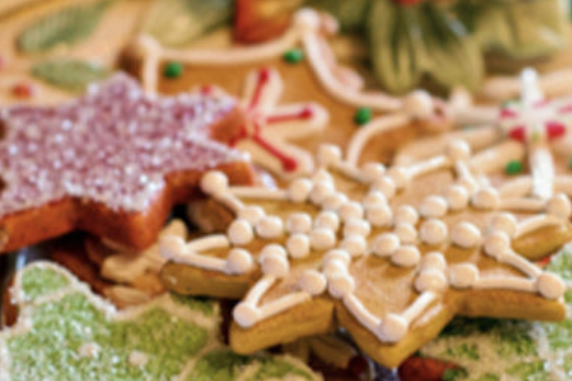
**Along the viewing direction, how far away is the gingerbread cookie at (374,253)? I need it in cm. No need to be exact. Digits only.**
44

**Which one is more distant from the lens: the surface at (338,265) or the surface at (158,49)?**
surface at (158,49)

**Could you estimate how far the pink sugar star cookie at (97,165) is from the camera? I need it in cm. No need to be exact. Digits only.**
47

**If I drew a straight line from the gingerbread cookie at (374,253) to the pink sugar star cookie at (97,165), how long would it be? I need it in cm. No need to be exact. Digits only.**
7

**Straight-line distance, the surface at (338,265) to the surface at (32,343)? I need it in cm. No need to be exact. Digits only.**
7

